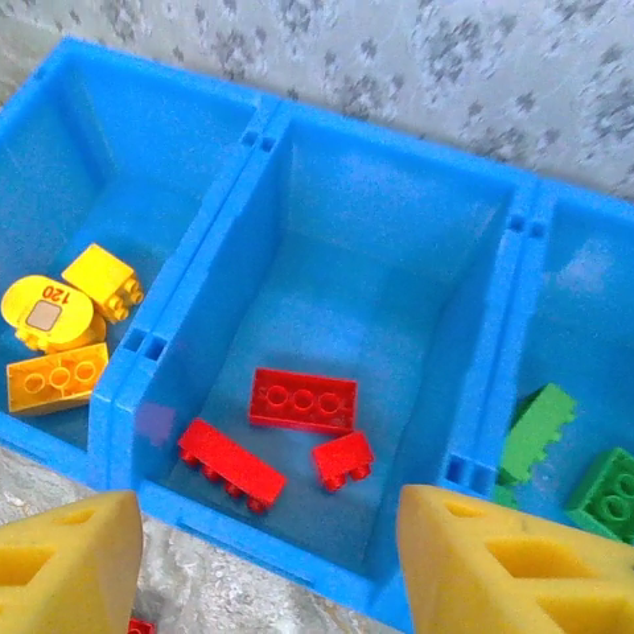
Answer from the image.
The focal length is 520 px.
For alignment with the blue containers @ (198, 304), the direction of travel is left.
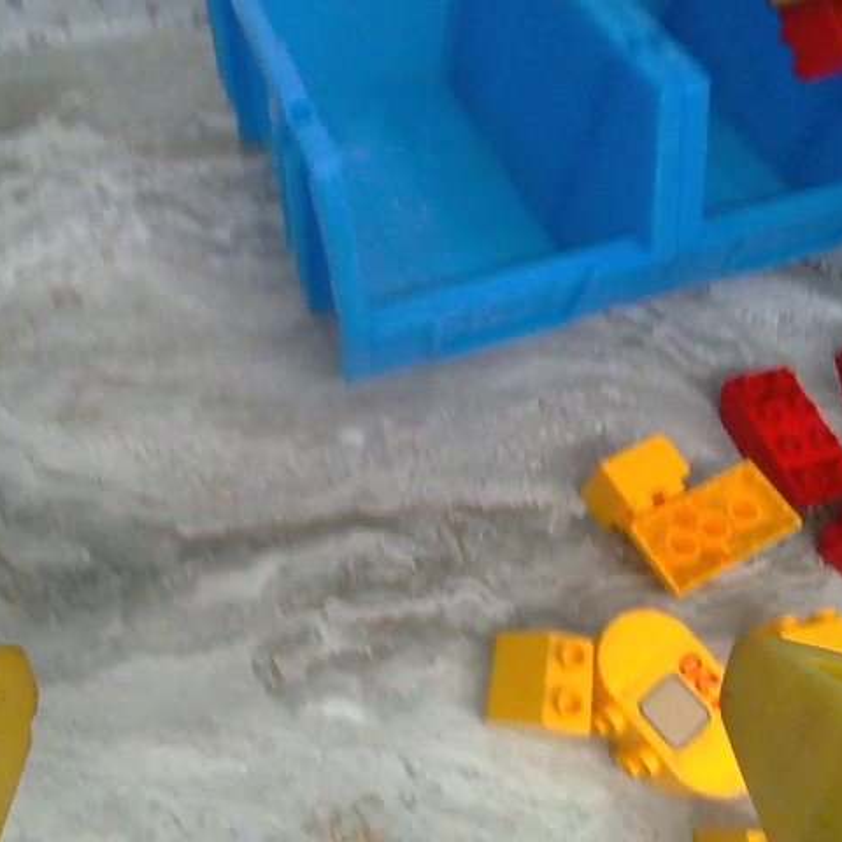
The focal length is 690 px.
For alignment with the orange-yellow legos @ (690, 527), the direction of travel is right.
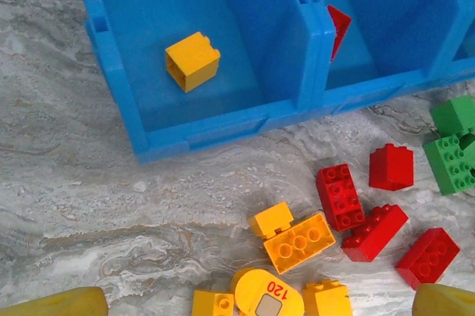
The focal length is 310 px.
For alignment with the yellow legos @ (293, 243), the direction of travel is right.
